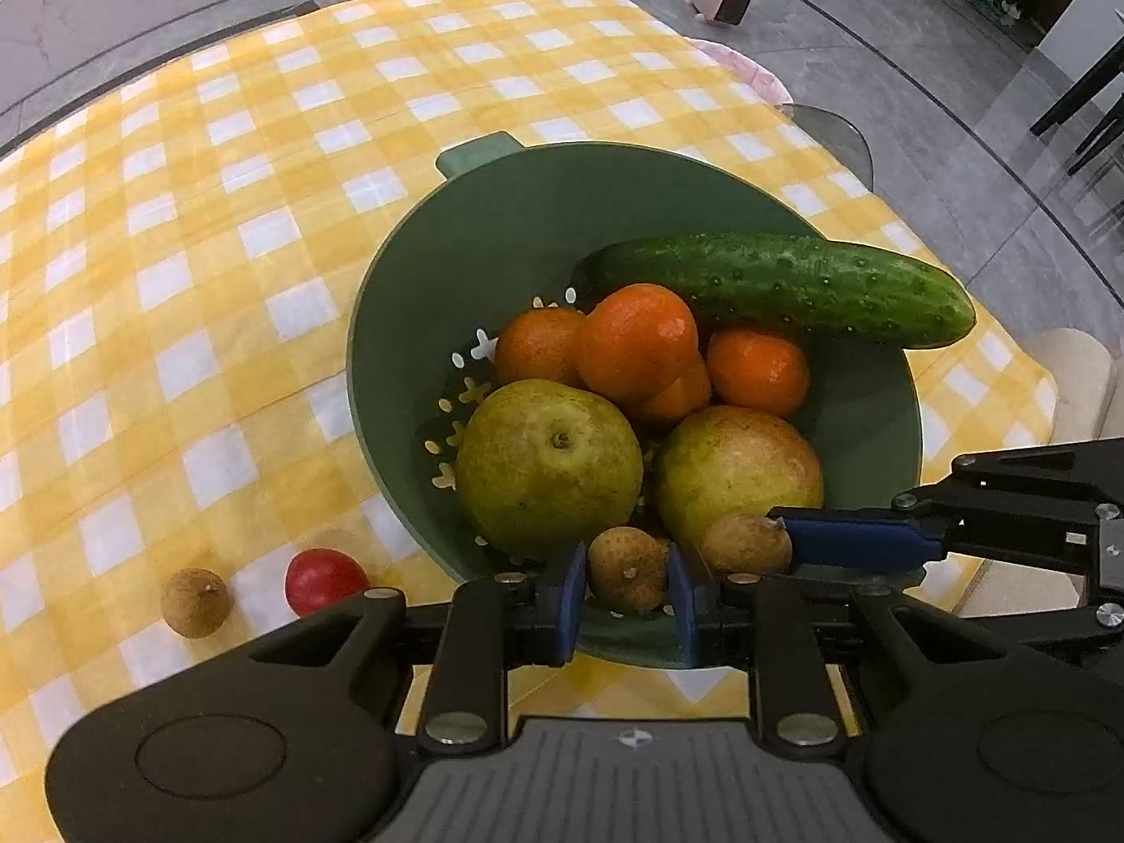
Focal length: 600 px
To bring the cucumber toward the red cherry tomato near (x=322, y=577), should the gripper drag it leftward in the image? Yes
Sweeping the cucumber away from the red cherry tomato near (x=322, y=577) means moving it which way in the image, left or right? Right
